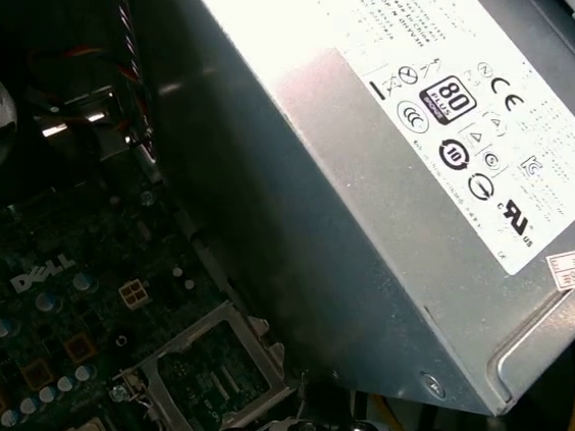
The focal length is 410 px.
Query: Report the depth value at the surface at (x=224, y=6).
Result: Estimated at 82 mm.
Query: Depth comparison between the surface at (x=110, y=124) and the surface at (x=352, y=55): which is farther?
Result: The surface at (x=110, y=124) is further away.
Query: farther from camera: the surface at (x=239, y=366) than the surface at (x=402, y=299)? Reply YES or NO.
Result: YES
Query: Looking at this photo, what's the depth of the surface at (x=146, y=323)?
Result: It's 191 mm away.
